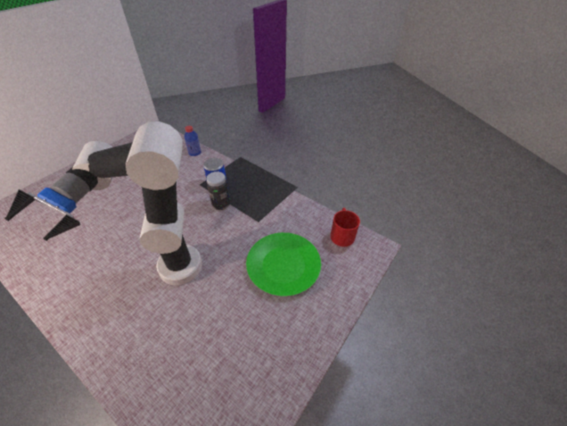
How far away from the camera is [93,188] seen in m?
0.859

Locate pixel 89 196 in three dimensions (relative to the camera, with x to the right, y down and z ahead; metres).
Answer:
(-0.728, -0.060, 1.142)

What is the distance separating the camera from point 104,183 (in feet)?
2.836

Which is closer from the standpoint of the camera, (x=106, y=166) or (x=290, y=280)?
(x=106, y=166)

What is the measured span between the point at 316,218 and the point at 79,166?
72.7cm

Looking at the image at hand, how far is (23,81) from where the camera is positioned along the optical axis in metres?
1.029

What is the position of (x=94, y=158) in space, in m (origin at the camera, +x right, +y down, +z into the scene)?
(-0.483, -0.139, 0.780)

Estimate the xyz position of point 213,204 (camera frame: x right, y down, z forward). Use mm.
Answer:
(-249, -28, 1082)

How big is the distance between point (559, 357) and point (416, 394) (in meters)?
0.726

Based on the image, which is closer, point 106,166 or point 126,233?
point 106,166

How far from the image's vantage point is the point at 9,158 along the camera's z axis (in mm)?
1093

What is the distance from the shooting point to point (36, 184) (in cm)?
118.6

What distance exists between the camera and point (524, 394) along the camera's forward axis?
130.7 centimetres

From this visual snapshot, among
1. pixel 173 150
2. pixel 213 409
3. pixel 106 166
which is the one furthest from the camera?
pixel 106 166

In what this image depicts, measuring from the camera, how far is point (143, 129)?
62.2 centimetres

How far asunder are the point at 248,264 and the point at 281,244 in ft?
0.437

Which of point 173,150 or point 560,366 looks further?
point 560,366

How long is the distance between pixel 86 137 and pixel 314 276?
111.4 cm

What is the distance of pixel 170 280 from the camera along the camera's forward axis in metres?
0.874

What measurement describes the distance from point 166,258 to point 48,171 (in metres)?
0.779

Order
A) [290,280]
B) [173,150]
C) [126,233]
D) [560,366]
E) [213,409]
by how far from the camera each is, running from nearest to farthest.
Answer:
[173,150] → [213,409] → [290,280] → [126,233] → [560,366]

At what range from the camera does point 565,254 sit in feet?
5.931

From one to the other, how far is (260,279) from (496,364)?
4.105 feet
